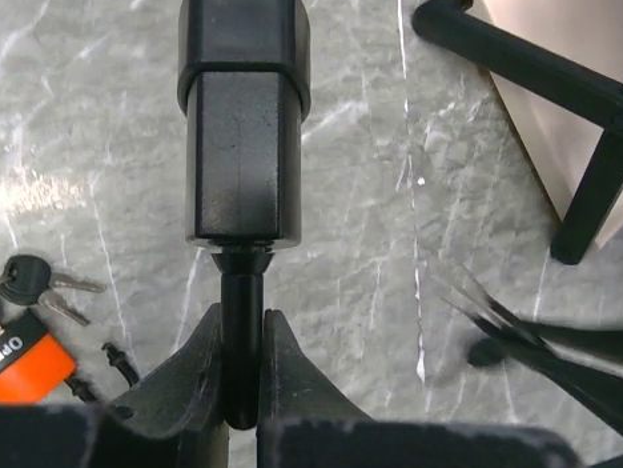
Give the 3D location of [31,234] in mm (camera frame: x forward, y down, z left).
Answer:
(284, 0, 159)

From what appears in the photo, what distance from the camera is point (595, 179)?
0.375m

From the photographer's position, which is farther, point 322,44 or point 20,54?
point 322,44

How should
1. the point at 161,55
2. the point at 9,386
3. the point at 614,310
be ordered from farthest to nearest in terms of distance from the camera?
the point at 614,310 → the point at 161,55 → the point at 9,386

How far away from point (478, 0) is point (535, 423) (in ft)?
1.104

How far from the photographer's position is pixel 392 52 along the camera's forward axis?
39.0 centimetres

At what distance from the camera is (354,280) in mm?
372

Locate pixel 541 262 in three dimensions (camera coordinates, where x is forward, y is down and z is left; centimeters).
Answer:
(44.9, 2.4, -19.2)

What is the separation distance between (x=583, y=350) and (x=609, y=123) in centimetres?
15.3

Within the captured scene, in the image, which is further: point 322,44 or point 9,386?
point 322,44

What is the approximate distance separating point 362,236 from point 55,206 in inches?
8.00

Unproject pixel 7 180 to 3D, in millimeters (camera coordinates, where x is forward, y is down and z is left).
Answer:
(279, -30, 170)

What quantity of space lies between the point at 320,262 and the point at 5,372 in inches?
7.94

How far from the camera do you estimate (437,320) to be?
40.1cm

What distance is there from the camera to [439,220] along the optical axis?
1.328 ft

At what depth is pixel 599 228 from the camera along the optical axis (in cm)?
40.4

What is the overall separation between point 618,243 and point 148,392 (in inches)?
20.03

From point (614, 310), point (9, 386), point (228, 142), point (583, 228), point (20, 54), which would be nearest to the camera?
point (228, 142)

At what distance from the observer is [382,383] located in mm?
379

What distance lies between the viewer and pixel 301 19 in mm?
98

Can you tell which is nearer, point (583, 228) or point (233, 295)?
point (233, 295)

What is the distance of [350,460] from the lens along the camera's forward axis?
3.3 centimetres

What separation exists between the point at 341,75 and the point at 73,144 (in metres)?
0.186
